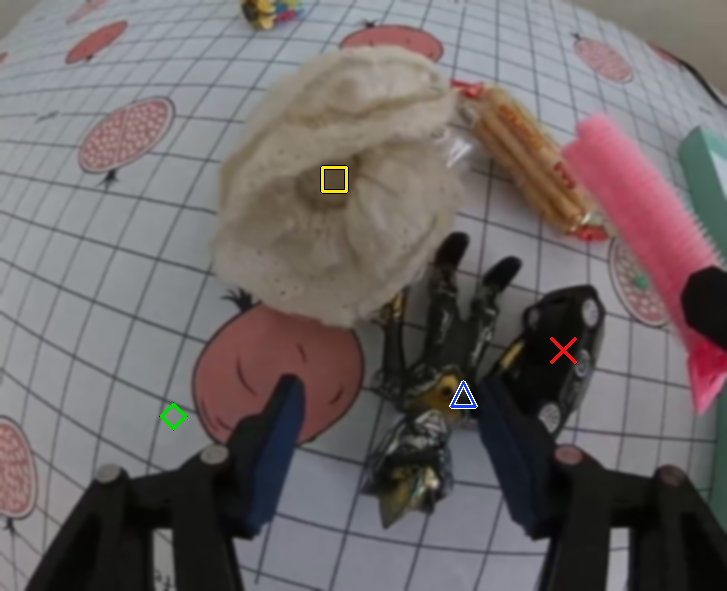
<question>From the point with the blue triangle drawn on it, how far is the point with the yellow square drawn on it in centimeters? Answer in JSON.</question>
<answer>{"estimate_cm": 8.1}</answer>
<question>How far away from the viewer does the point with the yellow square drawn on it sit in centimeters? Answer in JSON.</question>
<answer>{"estimate_cm": 11.3}</answer>
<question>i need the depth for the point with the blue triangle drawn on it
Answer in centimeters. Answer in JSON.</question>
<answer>{"estimate_cm": 11.7}</answer>
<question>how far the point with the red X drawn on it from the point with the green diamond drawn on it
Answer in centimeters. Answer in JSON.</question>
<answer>{"estimate_cm": 15.5}</answer>
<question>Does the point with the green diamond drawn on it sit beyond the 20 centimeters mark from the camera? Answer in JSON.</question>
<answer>{"estimate": false}</answer>
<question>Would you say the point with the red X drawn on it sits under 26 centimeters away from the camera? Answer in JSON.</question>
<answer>{"estimate": true}</answer>
